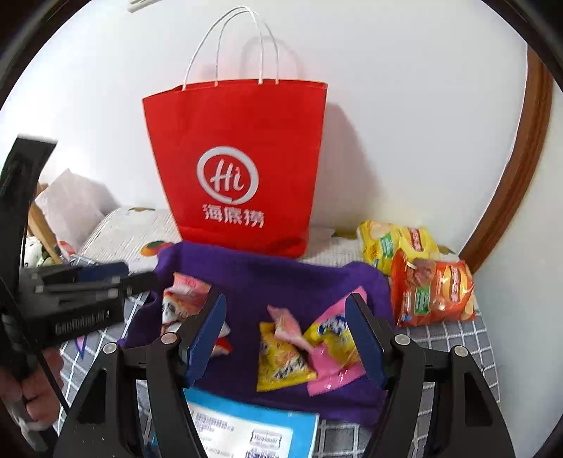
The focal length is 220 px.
### Distance between point <431, 215> and point <388, 375> please
a. 463 mm
b. 901 mm
a

### Would you say point <268, 155> lies more than 110 mm from where the camera is?
a. Yes
b. No
a

### whether point <202, 144> is farther from the viewer than point <388, 375>
a. No
b. Yes
b

### What's the z-distance of point <391, 298> from the camera?
a. 285 mm
b. 590 mm
a

